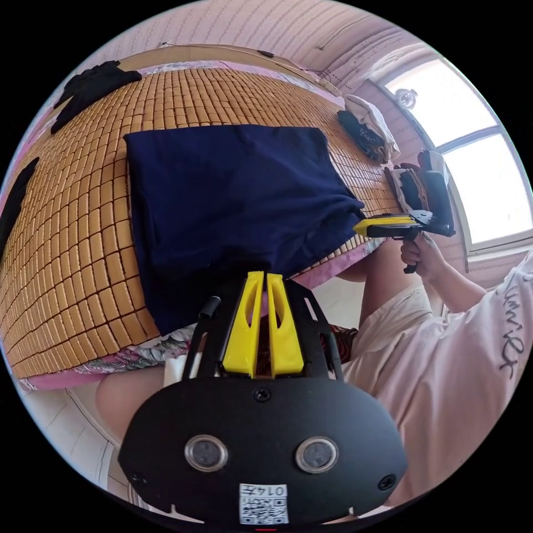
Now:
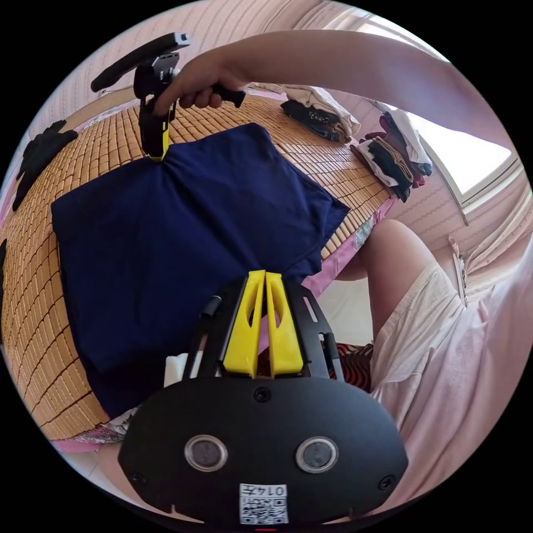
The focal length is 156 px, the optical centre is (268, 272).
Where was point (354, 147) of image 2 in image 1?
[388, 170]
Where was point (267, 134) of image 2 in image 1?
[326, 143]
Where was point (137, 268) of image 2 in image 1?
[220, 215]
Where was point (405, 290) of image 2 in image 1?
[393, 295]
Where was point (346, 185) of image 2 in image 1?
[372, 203]
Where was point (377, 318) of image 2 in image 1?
[367, 309]
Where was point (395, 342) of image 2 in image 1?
[376, 328]
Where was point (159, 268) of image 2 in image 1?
[238, 220]
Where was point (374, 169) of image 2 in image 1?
[399, 195]
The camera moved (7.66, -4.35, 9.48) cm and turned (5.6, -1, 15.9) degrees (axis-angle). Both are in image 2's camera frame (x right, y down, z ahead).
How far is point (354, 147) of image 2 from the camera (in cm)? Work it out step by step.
In image 1: (388, 170)
Lens distortion: too large to triangulate
Depth: about 61.9 cm
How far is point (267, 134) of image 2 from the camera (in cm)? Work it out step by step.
In image 1: (326, 143)
Lens distortion: too large to triangulate
Depth: about 30.4 cm
